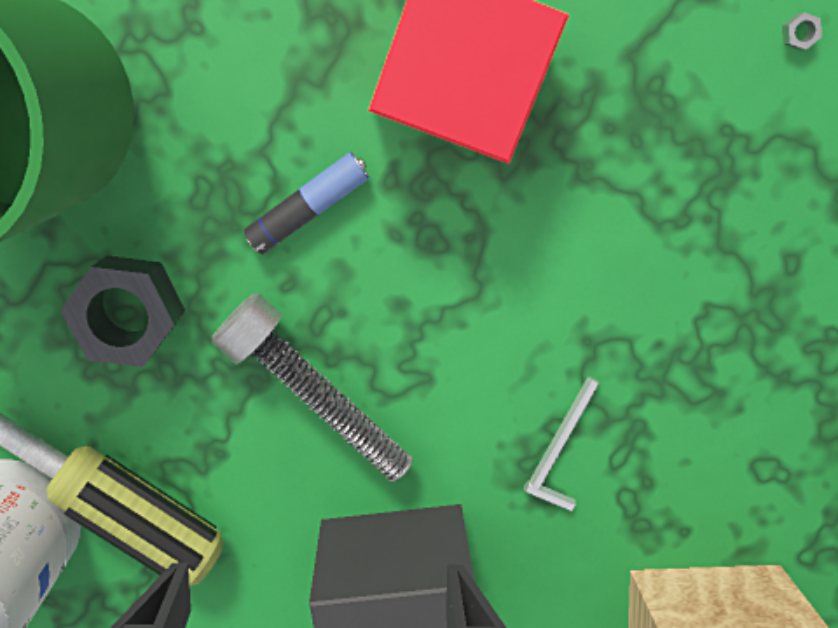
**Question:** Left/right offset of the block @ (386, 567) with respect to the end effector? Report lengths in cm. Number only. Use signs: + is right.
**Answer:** +1.4

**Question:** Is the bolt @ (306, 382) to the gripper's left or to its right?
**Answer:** left

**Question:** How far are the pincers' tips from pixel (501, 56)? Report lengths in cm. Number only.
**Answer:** 14.8

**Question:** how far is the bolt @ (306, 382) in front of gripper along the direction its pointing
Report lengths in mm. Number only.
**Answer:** 133

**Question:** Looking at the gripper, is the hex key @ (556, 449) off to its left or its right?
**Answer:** right

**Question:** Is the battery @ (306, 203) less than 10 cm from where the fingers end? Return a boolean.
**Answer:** False

